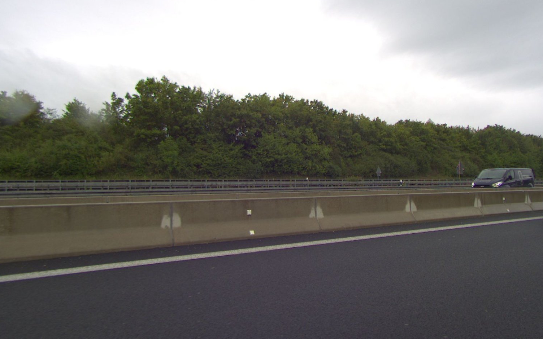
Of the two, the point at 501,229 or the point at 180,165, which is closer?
the point at 501,229

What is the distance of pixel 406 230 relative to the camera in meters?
8.46

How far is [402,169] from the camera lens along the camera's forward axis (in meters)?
65.1

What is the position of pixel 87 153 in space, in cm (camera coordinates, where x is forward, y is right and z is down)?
(4106, -2140, -181)

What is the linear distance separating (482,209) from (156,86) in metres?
45.1

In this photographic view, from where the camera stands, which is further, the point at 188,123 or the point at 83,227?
the point at 188,123

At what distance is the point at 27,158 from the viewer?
3727 centimetres

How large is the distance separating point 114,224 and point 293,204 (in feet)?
12.8

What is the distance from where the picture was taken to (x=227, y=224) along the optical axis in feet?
24.1

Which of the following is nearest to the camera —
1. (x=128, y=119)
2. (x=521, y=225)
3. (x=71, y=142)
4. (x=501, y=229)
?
(x=501, y=229)

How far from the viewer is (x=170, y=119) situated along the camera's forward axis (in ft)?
157

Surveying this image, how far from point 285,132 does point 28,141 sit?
3392cm

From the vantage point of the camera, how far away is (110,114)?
147 feet

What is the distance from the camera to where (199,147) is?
156 ft

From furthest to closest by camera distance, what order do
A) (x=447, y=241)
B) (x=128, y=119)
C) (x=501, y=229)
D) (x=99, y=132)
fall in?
(x=128, y=119) → (x=99, y=132) → (x=501, y=229) → (x=447, y=241)

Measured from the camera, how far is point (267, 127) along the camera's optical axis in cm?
5395

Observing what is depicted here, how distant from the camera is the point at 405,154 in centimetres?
6637

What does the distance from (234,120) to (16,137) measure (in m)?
27.1

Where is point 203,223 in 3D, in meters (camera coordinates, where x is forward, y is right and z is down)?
(7.10, -1.36, 1.04)

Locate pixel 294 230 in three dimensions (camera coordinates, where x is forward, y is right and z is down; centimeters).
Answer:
(811, 52, 133)

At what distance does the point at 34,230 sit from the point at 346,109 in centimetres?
6013

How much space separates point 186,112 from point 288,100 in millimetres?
20982
